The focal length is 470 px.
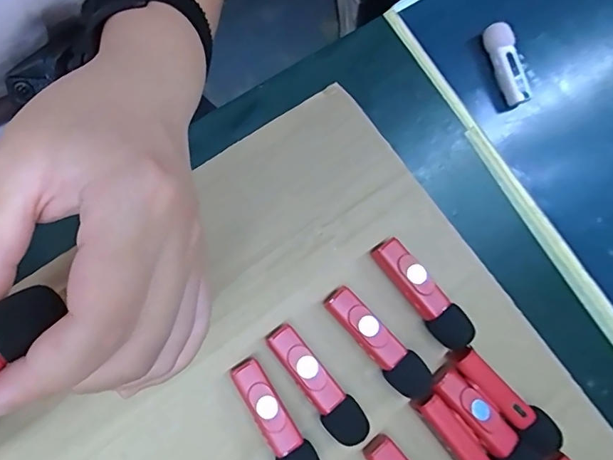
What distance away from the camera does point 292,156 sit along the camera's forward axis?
0.277m

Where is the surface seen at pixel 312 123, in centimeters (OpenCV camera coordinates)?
(0.2, -6.4, 28.5)

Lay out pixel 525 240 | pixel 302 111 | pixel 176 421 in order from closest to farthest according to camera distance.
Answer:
pixel 176 421
pixel 302 111
pixel 525 240

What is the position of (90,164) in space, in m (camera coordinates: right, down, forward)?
(-0.063, -0.019, 0.128)

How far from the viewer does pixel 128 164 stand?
12.8cm

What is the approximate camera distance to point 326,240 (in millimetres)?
271

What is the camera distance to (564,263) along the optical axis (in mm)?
374

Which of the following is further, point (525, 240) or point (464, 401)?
point (525, 240)

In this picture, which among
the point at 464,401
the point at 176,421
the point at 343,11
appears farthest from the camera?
the point at 343,11

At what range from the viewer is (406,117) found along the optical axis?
0.374 metres

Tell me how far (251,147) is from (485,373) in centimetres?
17.1

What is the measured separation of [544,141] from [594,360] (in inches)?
6.41

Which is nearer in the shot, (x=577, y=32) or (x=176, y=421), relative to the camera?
(x=176, y=421)

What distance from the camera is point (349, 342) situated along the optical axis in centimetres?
26.0

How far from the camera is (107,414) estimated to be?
0.729ft

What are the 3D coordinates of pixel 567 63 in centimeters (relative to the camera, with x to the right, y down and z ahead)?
(20.0, -13.3, 40.7)

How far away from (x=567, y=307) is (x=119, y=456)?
32.0 cm

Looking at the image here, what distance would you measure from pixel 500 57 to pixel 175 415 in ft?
1.120

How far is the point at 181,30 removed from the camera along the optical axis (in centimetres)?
21.2

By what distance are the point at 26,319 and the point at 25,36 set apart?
6.43 inches

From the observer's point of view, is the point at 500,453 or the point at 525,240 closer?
the point at 500,453

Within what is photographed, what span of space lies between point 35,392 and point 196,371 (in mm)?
127

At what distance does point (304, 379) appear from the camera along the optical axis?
23.8cm
